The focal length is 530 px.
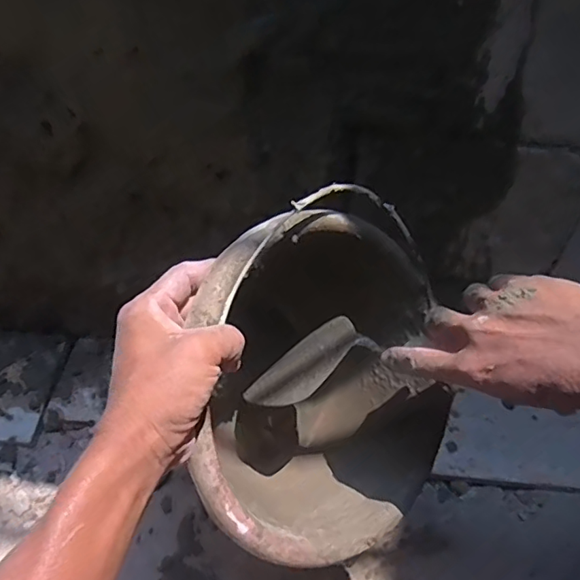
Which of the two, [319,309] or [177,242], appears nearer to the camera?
[319,309]

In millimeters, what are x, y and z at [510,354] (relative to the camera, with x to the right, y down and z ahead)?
(133, 39, 320)

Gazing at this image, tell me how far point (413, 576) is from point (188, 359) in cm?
49.1

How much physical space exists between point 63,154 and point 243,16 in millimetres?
262

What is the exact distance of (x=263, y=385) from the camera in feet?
1.552

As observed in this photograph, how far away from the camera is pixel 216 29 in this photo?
485mm

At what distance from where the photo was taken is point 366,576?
619mm

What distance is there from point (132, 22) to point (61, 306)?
1.445ft

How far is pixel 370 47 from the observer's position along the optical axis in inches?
19.40

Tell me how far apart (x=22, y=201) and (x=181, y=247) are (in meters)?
0.199

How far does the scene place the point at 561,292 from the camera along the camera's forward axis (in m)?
0.324

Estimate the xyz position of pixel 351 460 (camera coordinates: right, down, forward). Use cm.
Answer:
(5.4, 15.1, 46.7)

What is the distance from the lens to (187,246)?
2.275 feet

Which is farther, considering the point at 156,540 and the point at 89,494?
the point at 156,540

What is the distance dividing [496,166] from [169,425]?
45.9 centimetres

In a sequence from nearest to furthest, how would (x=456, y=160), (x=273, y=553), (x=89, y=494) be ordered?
(x=89, y=494)
(x=273, y=553)
(x=456, y=160)

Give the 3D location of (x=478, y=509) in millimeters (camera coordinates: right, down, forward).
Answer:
(239, 278, 669)

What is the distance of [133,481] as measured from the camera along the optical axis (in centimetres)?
26.8

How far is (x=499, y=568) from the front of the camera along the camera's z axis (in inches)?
24.57

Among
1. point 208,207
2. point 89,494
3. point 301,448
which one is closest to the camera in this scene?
point 89,494

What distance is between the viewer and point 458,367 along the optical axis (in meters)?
0.335

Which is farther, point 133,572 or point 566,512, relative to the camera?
point 566,512

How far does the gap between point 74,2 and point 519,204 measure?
0.500 metres
